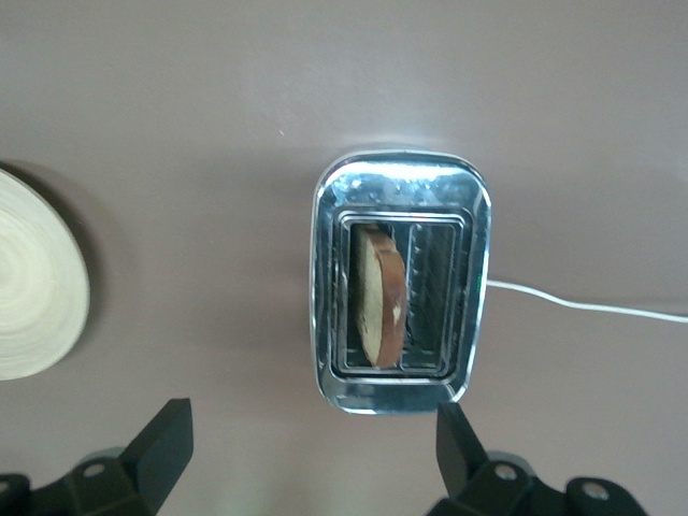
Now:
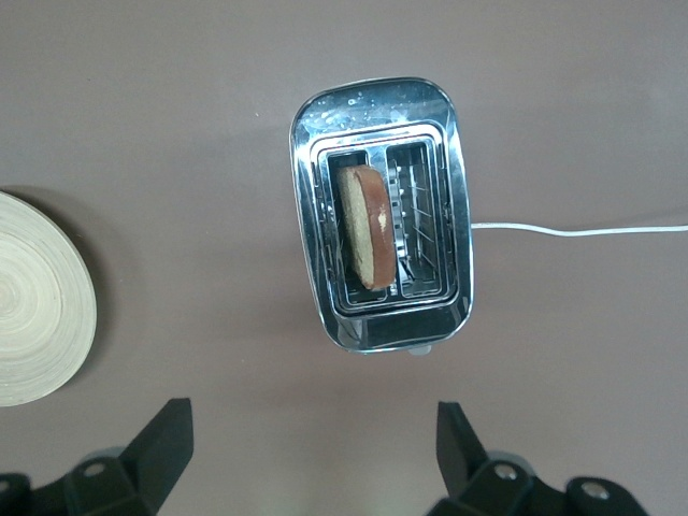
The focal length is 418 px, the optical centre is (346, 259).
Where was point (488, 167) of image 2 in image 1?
[507, 227]
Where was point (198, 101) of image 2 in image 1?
[222, 108]
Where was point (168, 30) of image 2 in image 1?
[202, 27]
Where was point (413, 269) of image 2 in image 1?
[413, 326]
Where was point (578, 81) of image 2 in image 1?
[616, 157]
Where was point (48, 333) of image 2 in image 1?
[36, 315]
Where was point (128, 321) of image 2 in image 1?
[118, 314]
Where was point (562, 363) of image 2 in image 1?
[538, 423]
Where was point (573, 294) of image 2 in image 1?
[563, 361]
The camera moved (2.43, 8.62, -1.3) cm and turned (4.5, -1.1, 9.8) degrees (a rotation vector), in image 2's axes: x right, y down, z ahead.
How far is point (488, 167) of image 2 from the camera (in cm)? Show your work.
In image 1: (507, 227)
Lens distortion: small
Without the rotation = (507, 227) rotated by (-4.5, 1.1, -9.8) degrees = (510, 232)
Disparity in y = 232 - 167 = 65 px
Pixels from centre = 232 - 259 = -27 px
Depth = (focal length * move down - pixels from centre * move ahead) / disparity = (418 * 8.62 - (-27) * (-1.3)) / 65 = (3603.16 - 35.1) / 65 = 3568.06 / 65 = 54.9 cm
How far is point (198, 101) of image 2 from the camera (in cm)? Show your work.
In image 1: (222, 108)
Lens distortion: small
Without the rotation = (222, 108) rotated by (-4.5, 1.1, -9.8) degrees = (213, 166)
Disparity in y = 166 - 101 = 65 px
Pixels from centre = 166 - 259 = -93 px
Depth = (focal length * move down - pixels from centre * move ahead) / disparity = (418 * 8.62 - (-93) * (-1.3)) / 65 = (3603.16 - 120.9) / 65 = 3482.26 / 65 = 53.6 cm
